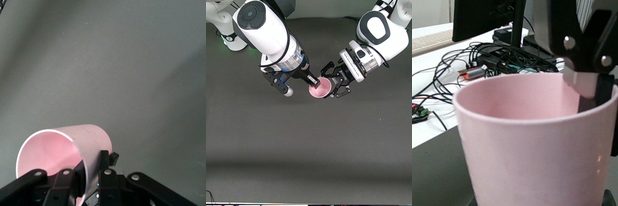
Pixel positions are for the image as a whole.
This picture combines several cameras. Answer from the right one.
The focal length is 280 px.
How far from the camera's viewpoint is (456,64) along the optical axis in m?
1.12

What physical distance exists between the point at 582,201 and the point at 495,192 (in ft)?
0.11

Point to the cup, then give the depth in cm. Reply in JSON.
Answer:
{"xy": [538, 172], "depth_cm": 9.1}

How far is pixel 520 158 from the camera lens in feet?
0.29

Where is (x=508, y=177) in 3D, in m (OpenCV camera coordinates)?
(-0.002, 0.025, 0.095)

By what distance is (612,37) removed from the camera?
0.12 metres

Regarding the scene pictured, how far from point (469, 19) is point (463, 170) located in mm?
515

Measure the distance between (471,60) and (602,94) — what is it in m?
1.04

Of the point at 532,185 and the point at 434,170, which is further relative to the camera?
the point at 434,170

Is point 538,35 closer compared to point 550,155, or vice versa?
point 550,155

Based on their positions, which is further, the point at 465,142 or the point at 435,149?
the point at 435,149

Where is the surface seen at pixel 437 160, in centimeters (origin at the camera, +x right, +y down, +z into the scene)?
(-18.0, 13.5, 68.3)

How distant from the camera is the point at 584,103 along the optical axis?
13.1 centimetres

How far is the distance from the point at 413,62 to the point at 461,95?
1.04 meters

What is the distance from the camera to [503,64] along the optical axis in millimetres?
1097

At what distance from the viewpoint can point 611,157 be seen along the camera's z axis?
738 mm

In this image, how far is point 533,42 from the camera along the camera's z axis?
51.28 inches

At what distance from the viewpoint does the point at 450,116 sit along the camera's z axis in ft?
2.75
